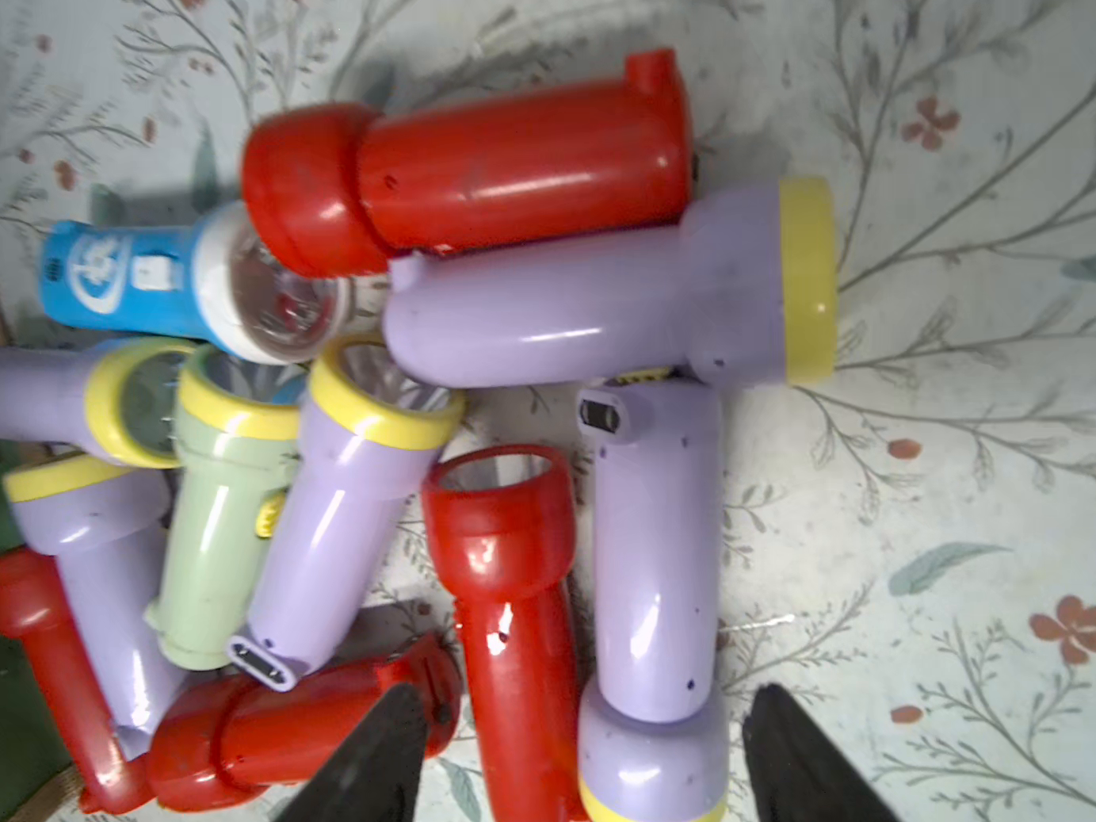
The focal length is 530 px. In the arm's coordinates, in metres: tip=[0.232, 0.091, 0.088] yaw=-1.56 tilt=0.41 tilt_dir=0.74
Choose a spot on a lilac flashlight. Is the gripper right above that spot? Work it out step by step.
Lilac flashlight: pixel (658, 553)
Where the gripper would land: (647, 583)
Offset right in the image ≈ 0.003 m
Offset up in the image ≈ 0.008 m
Image right, in the arm's axes = (cos(yaw), sin(yaw)) = (cos(-1.56), sin(-1.56)) = (0.011, -1.000)
Image up, in the arm's axes = (-sin(yaw), cos(yaw)) = (1.000, 0.011)
Move = offset right × image right + offset up × image up = 0.003 × (0.011, -1.000) + 0.008 × (1.000, 0.011) = (0.008, -0.003) m
Goal = tip + move = (0.232, 0.091) + (0.008, -0.003) = (0.240, 0.088) m
Length of the move = √(0.008² + (-0.003)²) = 0.009 m
Lined up (within 0.02 m)? 0.009 < 0.02, so yes
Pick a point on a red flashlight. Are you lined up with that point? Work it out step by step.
Red flashlight: pixel (513, 644)
Where the gripper would land: (647, 583)
Offset right in the image ≈ -0.040 m
Offset up in the image ≈ -0.025 m
Image right, in the arm's axes = (cos(yaw), sin(yaw)) = (cos(-1.56), sin(-1.56)) = (0.011, -1.000)
Image up, in the arm's axes = (-sin(yaw), cos(yaw)) = (1.000, 0.011)
Move = offset right × image right + offset up × image up = -0.040 × (0.011, -1.000) + (-0.025) × (1.000, 0.011) = (-0.025, 0.040) m
Goal = tip + move = (0.232, 0.091) + (-0.025, 0.040) = (0.207, 0.131) m
Length of the move = √((-0.025)² + 0.040²) = 0.047 m
Lined up (within 0.02 m)? 0.047 ≥ 0.02, so no
